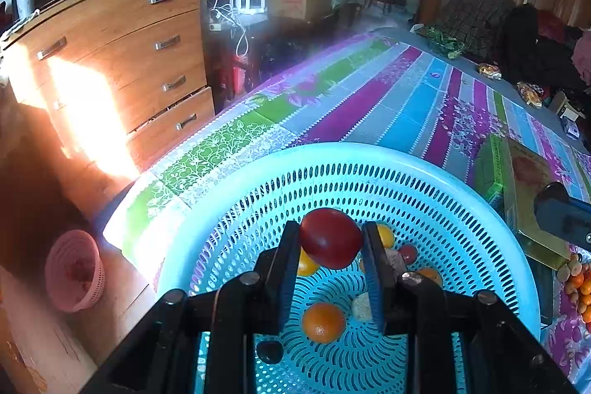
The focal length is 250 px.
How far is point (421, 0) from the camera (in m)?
1.66
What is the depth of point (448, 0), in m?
1.50
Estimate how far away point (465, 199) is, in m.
0.27
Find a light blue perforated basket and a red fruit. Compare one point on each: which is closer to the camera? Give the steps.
Light blue perforated basket: at (475, 205), depth ≈ 26.3 cm
Red fruit: at (330, 237), depth ≈ 10.6 cm
Depths: 10.6 < 26.3
Closer: red fruit
